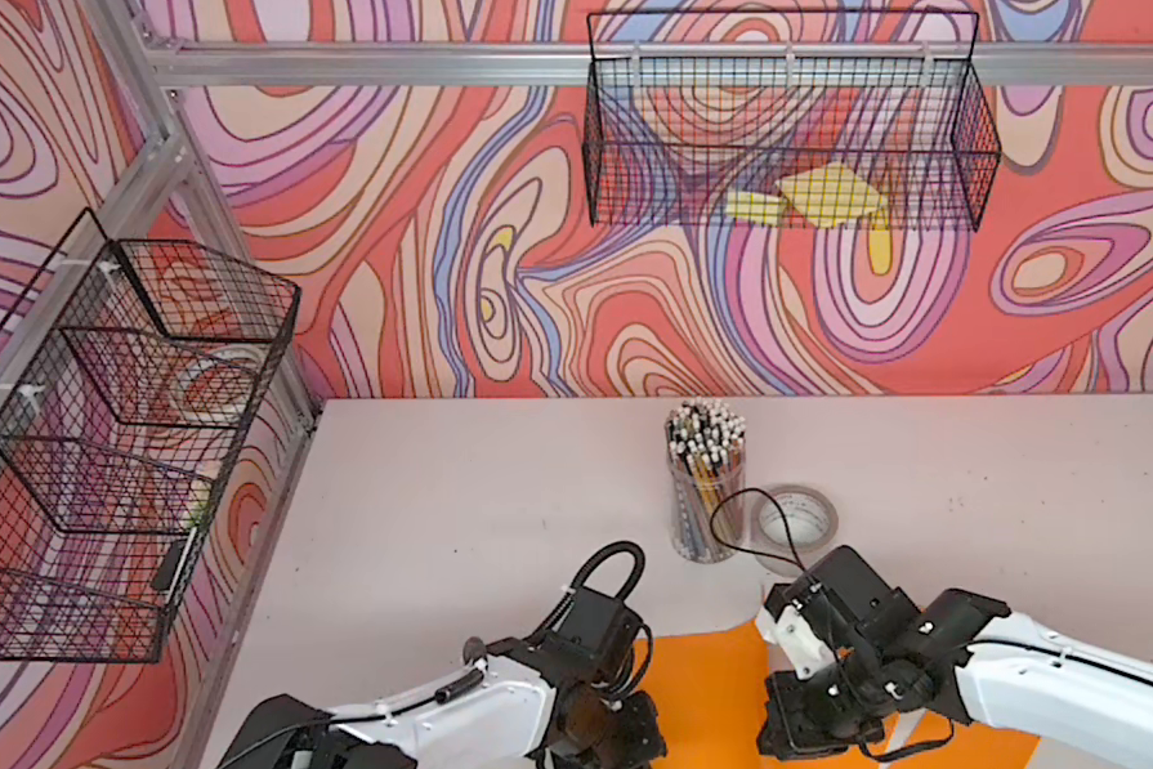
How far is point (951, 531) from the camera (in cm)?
111.0
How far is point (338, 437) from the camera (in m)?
1.242
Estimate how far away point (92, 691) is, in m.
0.861
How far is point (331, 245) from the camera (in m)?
1.091
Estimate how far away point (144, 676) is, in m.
0.928
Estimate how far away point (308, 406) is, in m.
1.243
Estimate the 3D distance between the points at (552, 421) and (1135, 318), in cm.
76.0
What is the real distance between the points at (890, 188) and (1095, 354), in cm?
38.9
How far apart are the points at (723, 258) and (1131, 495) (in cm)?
56.6
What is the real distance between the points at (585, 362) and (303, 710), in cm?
77.6
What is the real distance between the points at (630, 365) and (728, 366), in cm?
12.8
